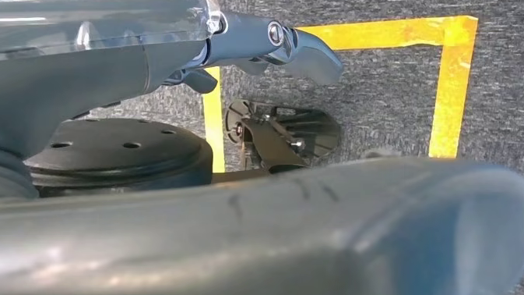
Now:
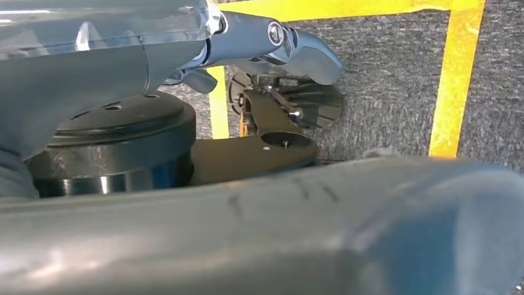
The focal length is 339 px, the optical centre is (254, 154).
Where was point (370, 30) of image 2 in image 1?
[366, 62]
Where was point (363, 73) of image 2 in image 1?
[359, 104]
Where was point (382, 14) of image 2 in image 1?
[377, 47]
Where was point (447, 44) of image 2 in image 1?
[440, 77]
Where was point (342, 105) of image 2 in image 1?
[339, 135]
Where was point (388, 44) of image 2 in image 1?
[383, 76]
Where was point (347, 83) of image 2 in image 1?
[344, 112]
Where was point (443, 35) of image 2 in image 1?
[436, 68]
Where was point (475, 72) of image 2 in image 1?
[468, 104]
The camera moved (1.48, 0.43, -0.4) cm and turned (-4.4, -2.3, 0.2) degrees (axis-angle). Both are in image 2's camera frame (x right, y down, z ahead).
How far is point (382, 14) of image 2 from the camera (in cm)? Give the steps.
Same point in image 1: (377, 47)
Lens distortion: small
Corrected for the turn = (377, 47) rotated by (4.4, 2.3, -0.2) degrees = (396, 15)
Shift in x = 396 - 382 = 14 px
Pixels from centre = 396 - 254 = 142 px
Depth = (focal length * move right - pixels from centre * move ahead) / shift = (339 * 1.48 - 142 * (-0.4)) / 14 = (501.72 - (-56.8)) / 14 = 558.52 / 14 = 39.9 cm
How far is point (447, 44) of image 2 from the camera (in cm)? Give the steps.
Same point in image 1: (440, 77)
Lens distortion: small
Corrected for the turn = (440, 77) rotated by (4.4, 2.3, -0.2) degrees = (462, 46)
Shift in x = 462 - 447 = 15 px
Pixels from centre = 462 - 254 = 208 px
Depth = (focal length * move right - pixels from centre * move ahead) / shift = (339 * 1.48 - 208 * (-0.4)) / 15 = (501.72 - (-83.2)) / 15 = 584.92 / 15 = 39.0 cm
